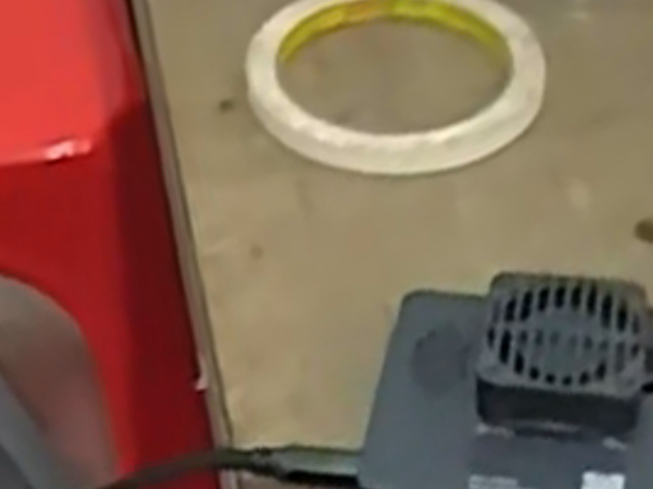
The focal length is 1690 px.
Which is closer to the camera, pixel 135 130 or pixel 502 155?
pixel 502 155

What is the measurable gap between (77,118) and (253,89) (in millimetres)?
564

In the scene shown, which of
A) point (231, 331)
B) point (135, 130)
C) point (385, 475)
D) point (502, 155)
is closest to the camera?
point (385, 475)

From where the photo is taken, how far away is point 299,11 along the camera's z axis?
58.8 centimetres

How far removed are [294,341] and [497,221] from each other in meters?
0.080

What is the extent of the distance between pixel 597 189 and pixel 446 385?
126 millimetres

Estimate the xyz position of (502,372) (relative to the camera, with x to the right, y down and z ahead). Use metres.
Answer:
(0.043, 0.031, 0.408)

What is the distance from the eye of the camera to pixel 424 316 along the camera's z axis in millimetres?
444

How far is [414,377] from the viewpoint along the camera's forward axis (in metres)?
0.432

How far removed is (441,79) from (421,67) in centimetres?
1.1

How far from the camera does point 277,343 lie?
1.584ft

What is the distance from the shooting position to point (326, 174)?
0.536 m

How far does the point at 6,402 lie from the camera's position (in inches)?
34.88

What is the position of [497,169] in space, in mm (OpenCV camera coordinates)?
(54, -23, 534)

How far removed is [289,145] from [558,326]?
0.489 ft

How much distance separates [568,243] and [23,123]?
2.112 ft

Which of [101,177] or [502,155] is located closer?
[502,155]

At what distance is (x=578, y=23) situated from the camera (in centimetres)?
58.9

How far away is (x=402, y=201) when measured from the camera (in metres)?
0.526

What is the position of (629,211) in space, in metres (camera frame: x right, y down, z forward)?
(0.094, -0.010, 0.521)

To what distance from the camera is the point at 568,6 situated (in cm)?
59.7

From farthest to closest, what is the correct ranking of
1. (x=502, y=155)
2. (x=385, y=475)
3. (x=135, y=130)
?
1. (x=135, y=130)
2. (x=502, y=155)
3. (x=385, y=475)

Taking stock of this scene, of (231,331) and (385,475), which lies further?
(231,331)
